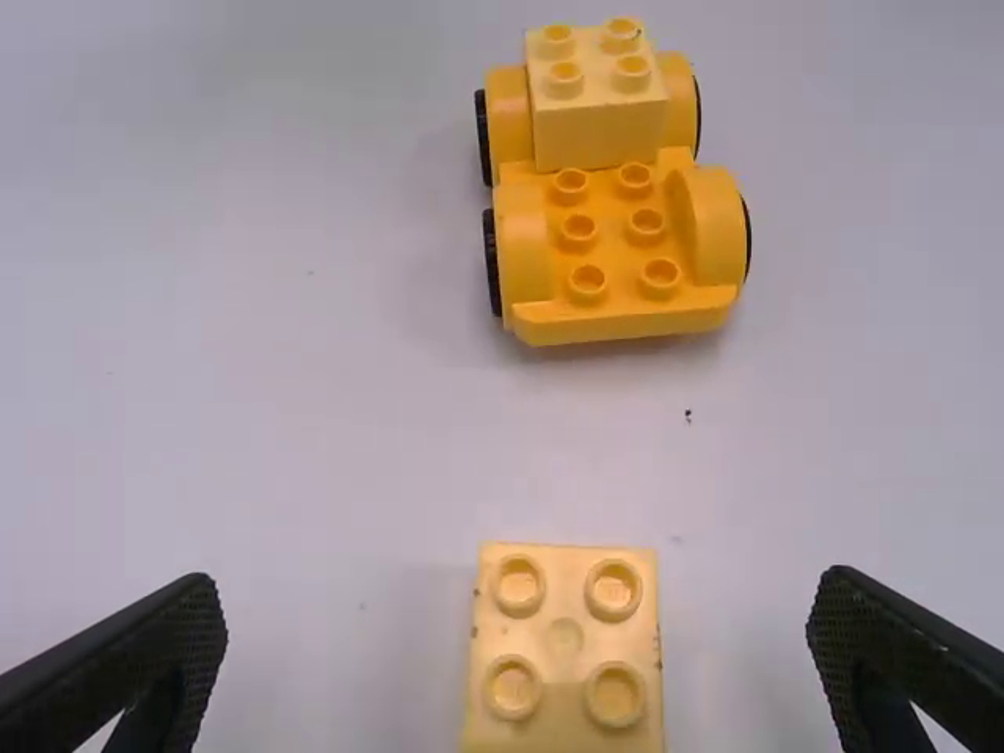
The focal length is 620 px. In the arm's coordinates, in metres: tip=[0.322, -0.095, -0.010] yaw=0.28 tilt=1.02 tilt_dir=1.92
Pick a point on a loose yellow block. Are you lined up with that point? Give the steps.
Loose yellow block: at (563, 667)
Going straight down, the gripper lands at: (525, 616)
Gap right in the image ~ 0.006 m
Gap up in the image ~ -0.008 m
Image right, in the arm's axes = (cos(yaw), sin(yaw)) = (cos(0.28), sin(0.28)) = (0.961, 0.276)
Image up, in the arm's axes = (-sin(yaw), cos(yaw)) = (-0.276, 0.961)
Move = gap right * image right + gap up * image up = 0.006 * (0.961, 0.276) + (-0.008) * (-0.276, 0.961) = (0.008, -0.006) m
Target = tip + move = (0.322, -0.095) + (0.008, -0.006) = (0.330, -0.101) m
Distance to move = sqrt(0.008**2 + (-0.006)**2) = 0.010 m
Lined up (within 0.02 m)? 0.010 < 0.02, so yes
